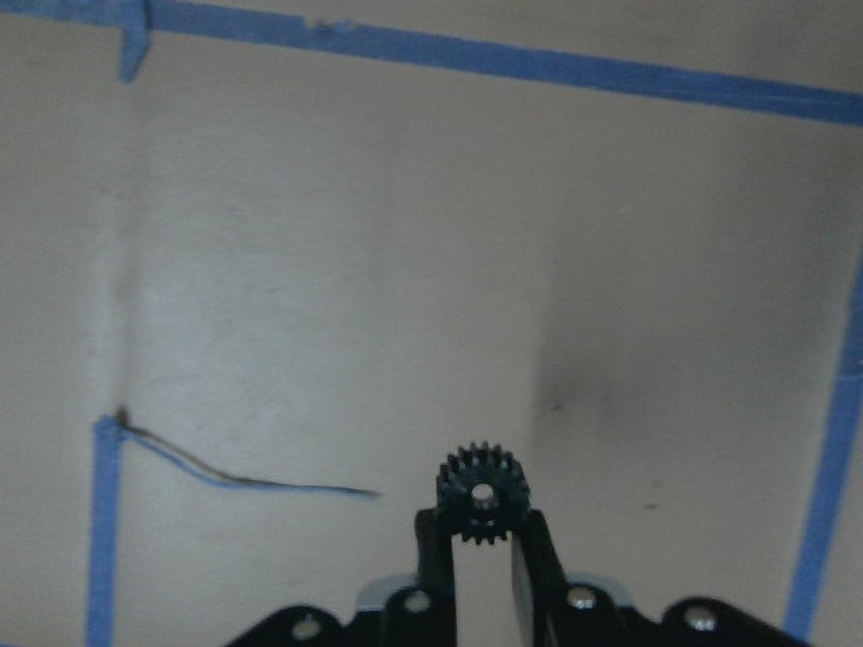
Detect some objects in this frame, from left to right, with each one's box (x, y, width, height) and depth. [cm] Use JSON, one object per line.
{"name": "blue tape", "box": [0, 0, 863, 127], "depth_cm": 19.9}
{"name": "blue tape", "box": [85, 417, 38, 230], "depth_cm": 22.2}
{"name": "blue tape", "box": [119, 0, 31, 82], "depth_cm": 20.3}
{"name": "blue tape", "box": [785, 267, 78, 373], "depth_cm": 20.9}

